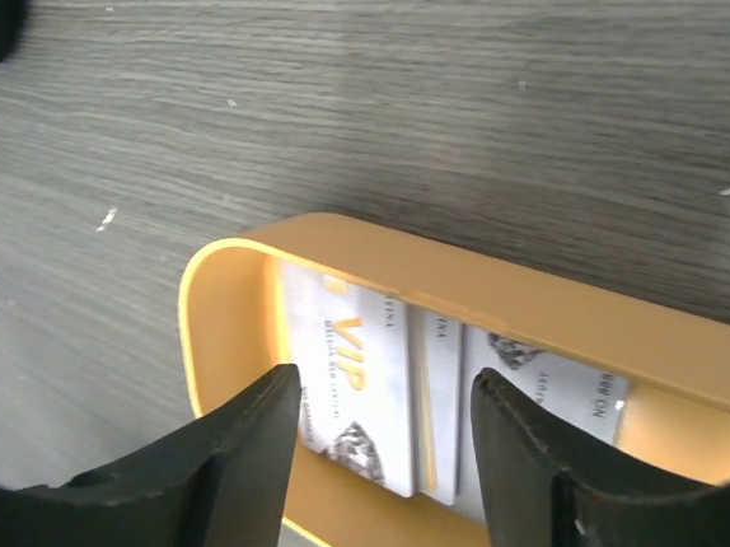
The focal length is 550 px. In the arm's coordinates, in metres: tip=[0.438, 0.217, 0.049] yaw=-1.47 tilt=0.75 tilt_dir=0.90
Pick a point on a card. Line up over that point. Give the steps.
Card: pixel (345, 318)
Going straight down, the gripper lands at: (409, 359)
Offset right in the picture ≈ -0.023 m
Offset up in the picture ≈ 0.007 m
Picture right, in the arm's axes = (cos(yaw), sin(yaw)) = (cos(-1.47), sin(-1.47)) = (0.101, -0.995)
Picture up, in the arm's axes = (-sin(yaw), cos(yaw)) = (0.995, 0.101)
Move = offset right × picture right + offset up × picture up = -0.023 × (0.101, -0.995) + 0.007 × (0.995, 0.101) = (0.005, 0.024) m
Goal = tip + move = (0.438, 0.217) + (0.005, 0.024) = (0.443, 0.241) m
Distance to move = √(0.005² + 0.024²) = 0.025 m
Lined up to begin with (within 0.02 m)? 0.025 ≥ 0.02, so no
